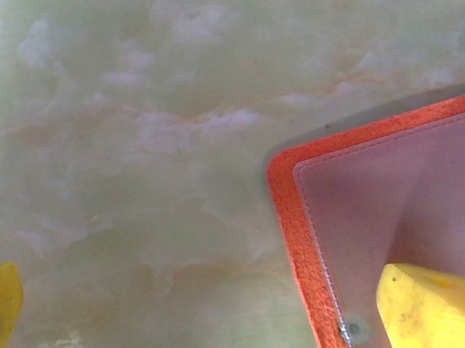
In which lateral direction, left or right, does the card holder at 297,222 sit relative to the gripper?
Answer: Looks like right.
